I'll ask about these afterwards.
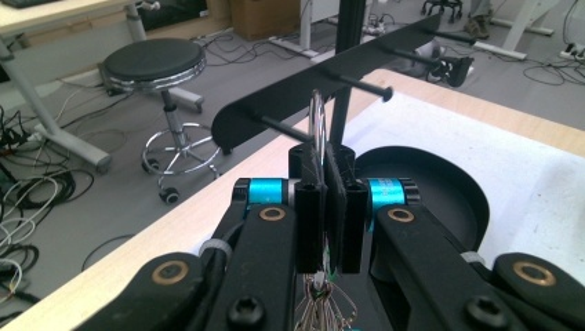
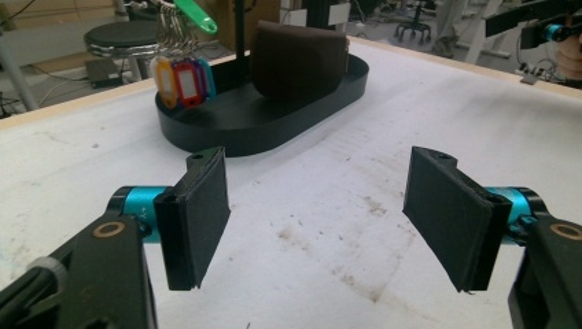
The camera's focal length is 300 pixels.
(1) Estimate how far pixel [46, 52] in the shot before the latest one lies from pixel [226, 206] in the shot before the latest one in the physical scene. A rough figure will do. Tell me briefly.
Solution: 141 centimeters
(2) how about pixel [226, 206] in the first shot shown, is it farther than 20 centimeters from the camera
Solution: Yep
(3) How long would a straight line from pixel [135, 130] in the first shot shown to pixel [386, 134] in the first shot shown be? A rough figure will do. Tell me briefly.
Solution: That's roughly 141 centimeters.
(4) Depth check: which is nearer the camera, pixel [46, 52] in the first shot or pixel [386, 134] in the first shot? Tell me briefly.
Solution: That would be pixel [386, 134] in the first shot.
